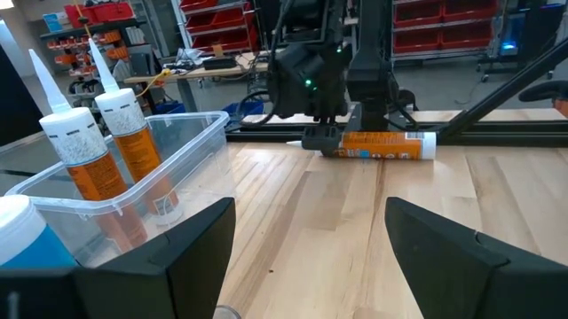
Turning the photo 90 degrees so its left edge becomes the bottom, would the orange sealant tube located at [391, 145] be above or below the gripper?
above
Would a small pan to the right move the orange sealant tube closer to the edge of the picture?
no
Should the operator aim the camera further left or right to push the bin located at [192, 146] out of the frame sooner?
right
